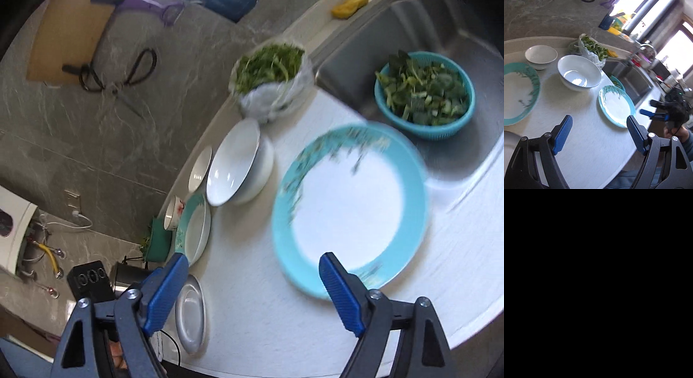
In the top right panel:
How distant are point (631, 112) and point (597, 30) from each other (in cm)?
55.6

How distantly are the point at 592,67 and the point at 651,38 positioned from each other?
5.037 feet

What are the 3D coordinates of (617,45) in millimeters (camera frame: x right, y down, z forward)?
(185, -490, 786)

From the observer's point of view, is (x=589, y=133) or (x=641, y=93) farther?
(x=641, y=93)

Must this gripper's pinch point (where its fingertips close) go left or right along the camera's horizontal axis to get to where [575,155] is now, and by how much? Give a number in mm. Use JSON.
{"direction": "left", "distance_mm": 57}

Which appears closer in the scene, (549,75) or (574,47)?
(549,75)

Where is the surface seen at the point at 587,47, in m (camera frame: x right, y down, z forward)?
(-0.049, -0.217, 0.370)

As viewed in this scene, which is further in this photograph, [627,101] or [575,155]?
[627,101]

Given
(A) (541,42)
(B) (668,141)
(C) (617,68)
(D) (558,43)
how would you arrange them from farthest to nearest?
(C) (617,68) > (D) (558,43) > (A) (541,42) > (B) (668,141)

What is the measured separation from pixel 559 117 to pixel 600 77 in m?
0.196

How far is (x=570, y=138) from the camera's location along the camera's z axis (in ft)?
0.627

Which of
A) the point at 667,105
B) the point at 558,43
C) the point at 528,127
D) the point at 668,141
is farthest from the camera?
the point at 558,43

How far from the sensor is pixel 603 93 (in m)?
0.338

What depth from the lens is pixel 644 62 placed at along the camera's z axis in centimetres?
119.9

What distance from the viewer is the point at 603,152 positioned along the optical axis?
0.206m

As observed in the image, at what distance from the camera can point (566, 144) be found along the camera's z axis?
0.177 meters

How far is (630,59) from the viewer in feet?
2.950

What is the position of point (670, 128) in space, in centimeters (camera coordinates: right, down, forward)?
(23.1, 10.8, 20.5)

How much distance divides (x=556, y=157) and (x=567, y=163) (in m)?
0.028

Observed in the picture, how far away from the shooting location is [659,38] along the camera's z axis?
3.605 ft

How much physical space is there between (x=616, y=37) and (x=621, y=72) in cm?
43.5

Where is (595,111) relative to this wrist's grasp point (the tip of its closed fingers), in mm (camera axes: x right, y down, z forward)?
(-12, 15, 148)

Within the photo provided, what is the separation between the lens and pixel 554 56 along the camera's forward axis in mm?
296

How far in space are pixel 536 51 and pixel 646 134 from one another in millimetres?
400

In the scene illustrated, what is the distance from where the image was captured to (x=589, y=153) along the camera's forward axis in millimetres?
190

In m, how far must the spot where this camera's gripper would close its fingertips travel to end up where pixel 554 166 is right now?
0.095

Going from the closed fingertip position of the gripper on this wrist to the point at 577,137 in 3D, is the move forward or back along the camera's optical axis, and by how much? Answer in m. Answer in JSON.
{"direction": "forward", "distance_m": 0.072}
